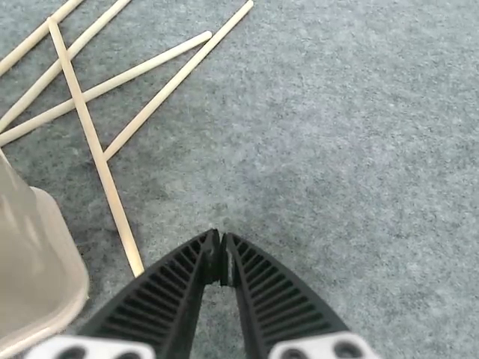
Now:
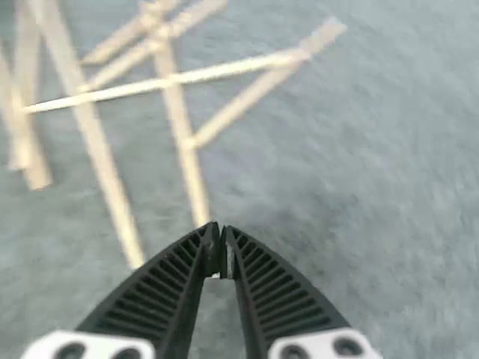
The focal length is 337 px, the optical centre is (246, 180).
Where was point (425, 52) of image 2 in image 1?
[346, 16]
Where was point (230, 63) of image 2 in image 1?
[139, 64]
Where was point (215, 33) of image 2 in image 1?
[119, 36]
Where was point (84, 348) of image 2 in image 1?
on the gripper
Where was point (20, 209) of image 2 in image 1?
out of view
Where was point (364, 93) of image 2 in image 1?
[289, 70]
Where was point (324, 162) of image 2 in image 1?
[259, 149]
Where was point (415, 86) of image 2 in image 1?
[340, 52]
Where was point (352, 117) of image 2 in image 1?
[281, 96]
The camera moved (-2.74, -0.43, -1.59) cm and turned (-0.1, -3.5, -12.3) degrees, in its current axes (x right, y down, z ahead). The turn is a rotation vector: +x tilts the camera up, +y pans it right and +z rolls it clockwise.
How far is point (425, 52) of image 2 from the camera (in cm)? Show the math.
In image 1: (346, 16)
Lens distortion: small
Corrected for the turn = (346, 16) rotated by (0.1, 3.5, 12.3) degrees = (403, 39)
Disparity in x = 403 - 425 = -22 px
Pixels from centre = 403 - 246 = 157 px
Depth = (focal length · move right - pixels from centre · move ahead) / disparity = (337 · (-2.74) - 157 · (-1.59)) / (-22) = (-923.38 - (-249.63)) / (-22) = -673.75 / (-22) = 30.6 cm
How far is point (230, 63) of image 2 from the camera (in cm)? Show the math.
In image 1: (139, 64)
Lens distortion: small
Corrected for the turn = (139, 64) rotated by (0.1, 3.5, 12.3) degrees = (188, 47)
Disparity in x = 188 - 230 = -42 px
Pixels from centre = 188 - 246 = -58 px
Depth = (focal length · move right - pixels from centre · move ahead) / disparity = (337 · (-2.74) - (-58) · (-1.59)) / (-42) = (-923.38 - 92.22) / (-42) = -1015.6 / (-42) = 24.2 cm
